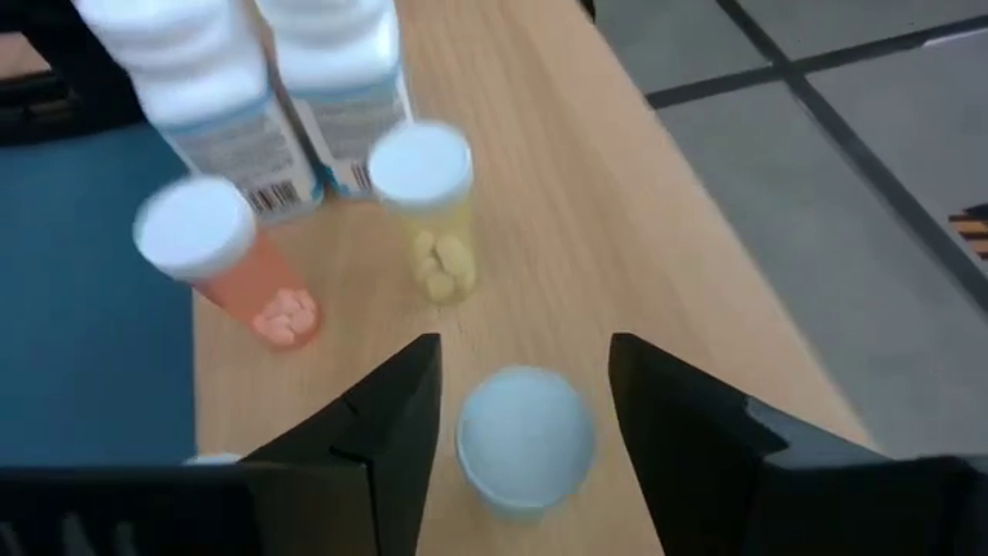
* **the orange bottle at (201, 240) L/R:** Left
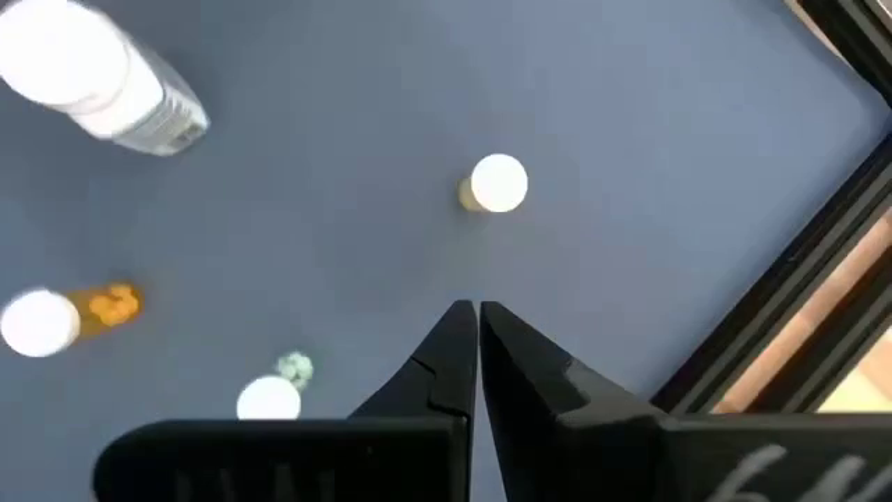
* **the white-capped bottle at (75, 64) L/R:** Left
